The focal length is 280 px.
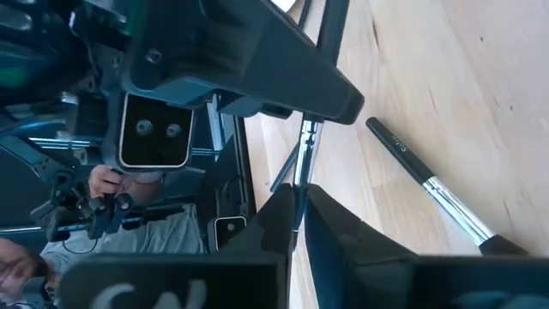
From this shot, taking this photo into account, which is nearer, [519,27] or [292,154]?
[519,27]

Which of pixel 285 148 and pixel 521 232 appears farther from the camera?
pixel 285 148

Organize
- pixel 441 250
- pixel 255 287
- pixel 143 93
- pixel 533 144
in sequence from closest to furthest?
pixel 255 287
pixel 143 93
pixel 533 144
pixel 441 250

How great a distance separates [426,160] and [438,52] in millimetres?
69

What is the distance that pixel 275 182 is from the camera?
12.17 inches

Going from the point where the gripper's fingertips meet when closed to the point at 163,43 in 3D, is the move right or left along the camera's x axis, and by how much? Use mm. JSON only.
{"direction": "left", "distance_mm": 42}

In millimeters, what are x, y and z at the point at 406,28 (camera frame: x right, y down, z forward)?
(93, -89, 196)

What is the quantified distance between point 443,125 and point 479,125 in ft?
0.063

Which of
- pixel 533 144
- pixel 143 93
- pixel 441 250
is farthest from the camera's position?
pixel 441 250

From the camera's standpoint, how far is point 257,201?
0.339 metres

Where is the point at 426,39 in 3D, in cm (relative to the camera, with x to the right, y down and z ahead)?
(10.1, -7.6, 18.3)

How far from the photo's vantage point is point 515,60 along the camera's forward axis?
144 mm

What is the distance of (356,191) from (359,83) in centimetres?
8.7

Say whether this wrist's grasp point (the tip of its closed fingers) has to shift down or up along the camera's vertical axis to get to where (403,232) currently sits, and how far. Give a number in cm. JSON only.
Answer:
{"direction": "down", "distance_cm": 3.3}

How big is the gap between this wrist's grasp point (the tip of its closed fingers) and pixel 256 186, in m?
0.238

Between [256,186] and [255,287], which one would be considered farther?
[256,186]

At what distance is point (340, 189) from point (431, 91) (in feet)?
0.328

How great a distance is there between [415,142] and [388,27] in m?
0.090

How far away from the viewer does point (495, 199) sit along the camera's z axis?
0.146 meters

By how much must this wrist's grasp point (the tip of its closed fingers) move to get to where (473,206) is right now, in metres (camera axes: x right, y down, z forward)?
(0.101, 0.010, 0.045)

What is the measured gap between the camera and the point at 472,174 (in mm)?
156

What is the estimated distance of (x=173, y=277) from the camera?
0.114 feet

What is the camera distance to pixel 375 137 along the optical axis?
0.211 metres

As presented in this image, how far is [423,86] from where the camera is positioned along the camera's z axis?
18.3 centimetres

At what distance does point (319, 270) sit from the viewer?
8.6cm

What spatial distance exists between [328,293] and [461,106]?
144 millimetres

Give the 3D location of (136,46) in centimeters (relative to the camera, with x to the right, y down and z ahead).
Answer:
(-3.8, -3.0, 7.7)
